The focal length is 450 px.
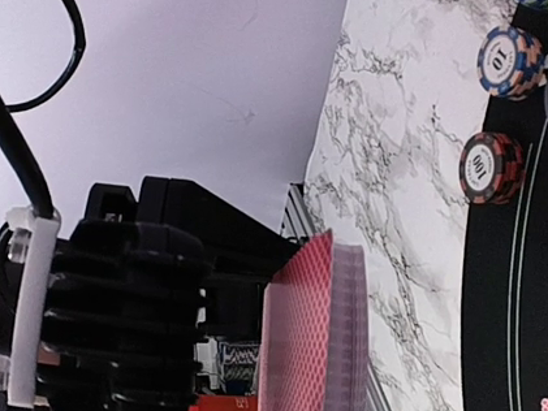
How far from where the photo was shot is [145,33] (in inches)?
21.13

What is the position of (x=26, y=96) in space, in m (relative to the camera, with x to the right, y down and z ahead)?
(-0.347, -0.153, 0.553)

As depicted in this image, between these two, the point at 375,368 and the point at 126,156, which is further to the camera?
the point at 126,156

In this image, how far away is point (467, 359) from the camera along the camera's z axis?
0.819 ft

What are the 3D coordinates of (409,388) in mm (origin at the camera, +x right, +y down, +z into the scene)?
(103, 140, 314)

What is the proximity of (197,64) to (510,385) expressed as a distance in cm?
51.8

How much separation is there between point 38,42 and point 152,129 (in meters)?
0.206

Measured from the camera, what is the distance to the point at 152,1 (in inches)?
20.25

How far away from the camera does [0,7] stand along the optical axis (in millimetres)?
476

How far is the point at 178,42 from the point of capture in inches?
21.71

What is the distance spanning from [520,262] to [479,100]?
0.350ft

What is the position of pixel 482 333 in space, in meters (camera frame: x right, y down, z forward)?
(0.124, 0.076, 0.240)

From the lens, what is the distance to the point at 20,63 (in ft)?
1.720

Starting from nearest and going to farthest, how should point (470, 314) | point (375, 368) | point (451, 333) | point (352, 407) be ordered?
point (352, 407) → point (470, 314) → point (451, 333) → point (375, 368)

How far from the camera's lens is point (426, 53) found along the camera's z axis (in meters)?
0.326

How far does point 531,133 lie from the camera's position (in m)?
0.210

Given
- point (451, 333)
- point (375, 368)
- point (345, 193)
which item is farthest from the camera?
point (345, 193)

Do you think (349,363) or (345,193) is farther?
(345,193)

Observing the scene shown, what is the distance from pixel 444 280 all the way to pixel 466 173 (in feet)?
0.272

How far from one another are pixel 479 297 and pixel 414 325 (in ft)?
0.277

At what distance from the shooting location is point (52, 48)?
20.61 inches

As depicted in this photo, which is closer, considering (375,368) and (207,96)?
(375,368)

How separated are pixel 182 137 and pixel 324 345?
0.558m
